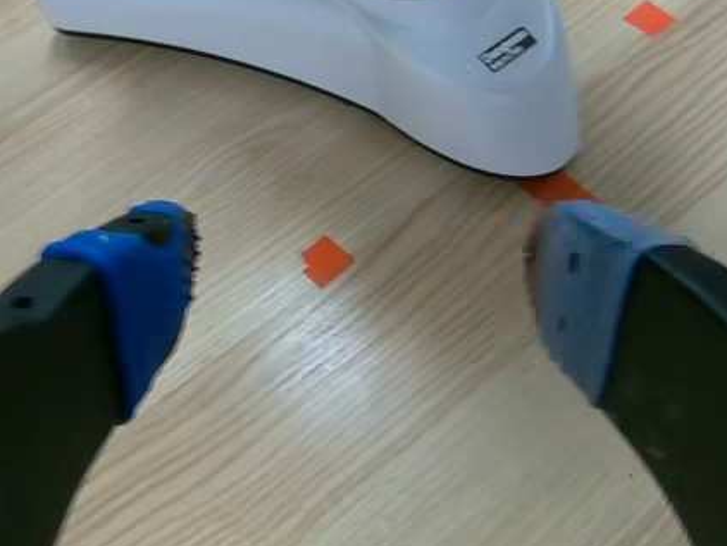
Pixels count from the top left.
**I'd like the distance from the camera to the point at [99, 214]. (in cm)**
31.8 centimeters

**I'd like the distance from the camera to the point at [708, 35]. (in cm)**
35.0 centimeters

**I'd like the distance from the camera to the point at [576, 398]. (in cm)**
26.9 centimeters

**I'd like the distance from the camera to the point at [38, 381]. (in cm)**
8.8 centimeters

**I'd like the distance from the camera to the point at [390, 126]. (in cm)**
33.3 centimeters

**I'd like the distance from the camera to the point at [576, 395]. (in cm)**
26.9 centimeters

